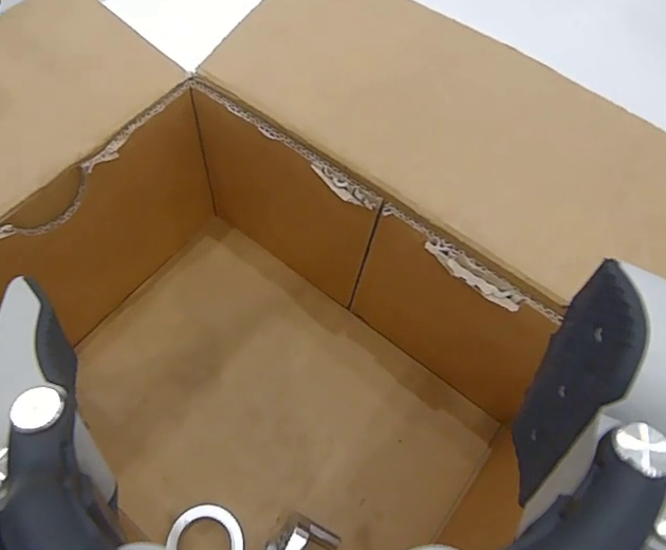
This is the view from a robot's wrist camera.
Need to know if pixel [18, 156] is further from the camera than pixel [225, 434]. No
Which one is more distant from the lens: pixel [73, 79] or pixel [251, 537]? Pixel [251, 537]
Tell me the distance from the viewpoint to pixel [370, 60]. 30.4 cm
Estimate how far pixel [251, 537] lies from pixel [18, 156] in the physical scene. 28.1 cm
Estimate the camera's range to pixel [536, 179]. 27.7 cm
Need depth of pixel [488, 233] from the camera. 26.8 cm
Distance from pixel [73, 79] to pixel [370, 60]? 18.4 cm
